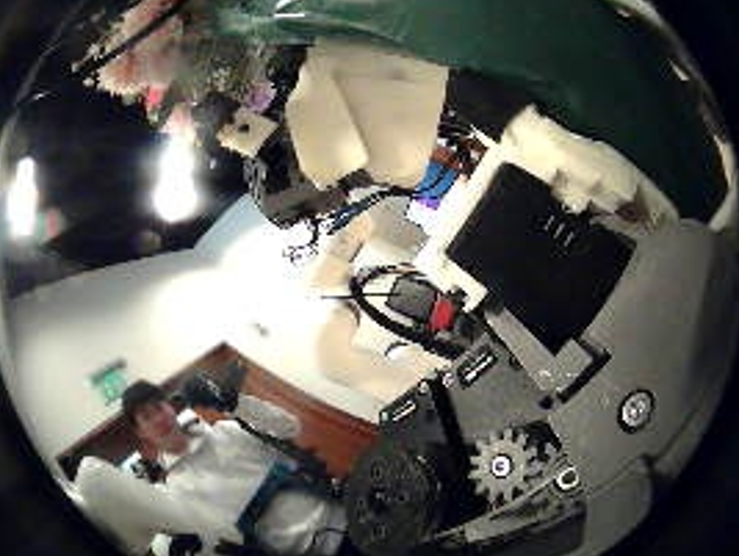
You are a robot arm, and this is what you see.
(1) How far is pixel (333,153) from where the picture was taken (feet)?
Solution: 0.3 feet from the camera.
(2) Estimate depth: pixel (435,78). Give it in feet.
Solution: About 0.3 feet from the camera.
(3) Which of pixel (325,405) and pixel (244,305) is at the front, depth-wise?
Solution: Pretty sure it's pixel (325,405).
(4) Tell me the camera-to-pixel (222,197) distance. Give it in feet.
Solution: It's about 7.6 feet away.
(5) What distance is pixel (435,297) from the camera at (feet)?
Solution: The camera is 7.3 feet from pixel (435,297).
